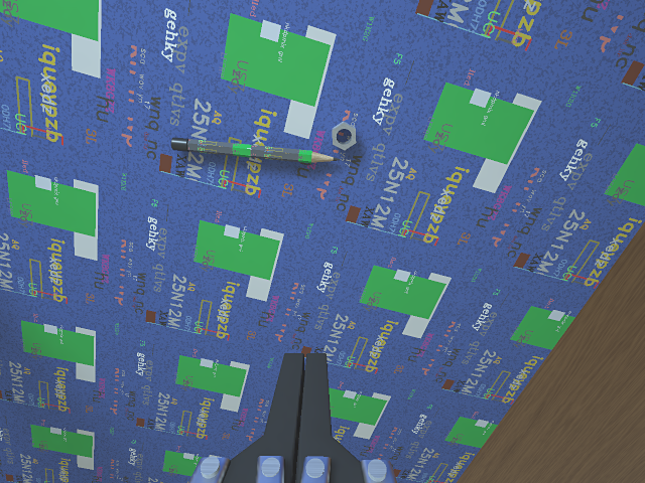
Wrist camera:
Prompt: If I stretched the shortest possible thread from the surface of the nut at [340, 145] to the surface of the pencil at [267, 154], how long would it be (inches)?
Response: 0.4 inches

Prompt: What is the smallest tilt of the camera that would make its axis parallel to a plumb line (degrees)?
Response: 25°

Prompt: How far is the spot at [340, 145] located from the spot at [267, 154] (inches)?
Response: 2.4 inches

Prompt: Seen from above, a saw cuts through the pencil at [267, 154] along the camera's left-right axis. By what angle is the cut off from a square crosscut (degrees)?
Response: 87°

